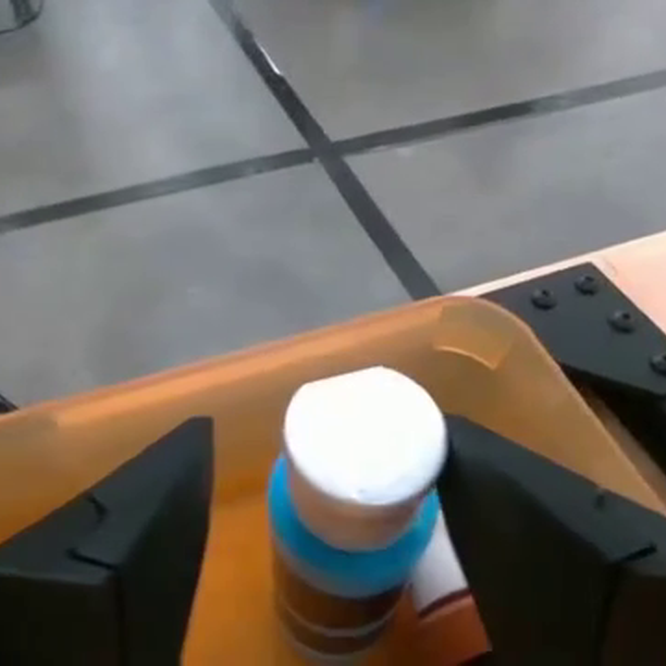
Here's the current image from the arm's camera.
Compared with the fingertips, the small blue-banded paint bottle sits off to the side by 0.2 cm right.
Relative to the jaws, the side-to-side position of the white cap at (x=365, y=422) is 0.5 cm right.
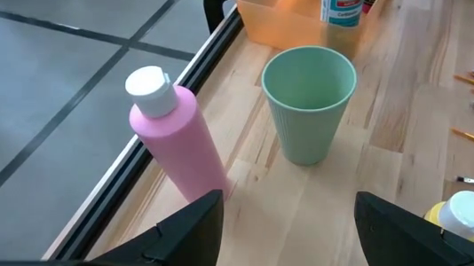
Compared with the fingertips, the pink paint bottle sits off to the side by 7.8 cm left.
Relative to the jaws, the side-to-side position of the light green cup is 3.5 cm right.
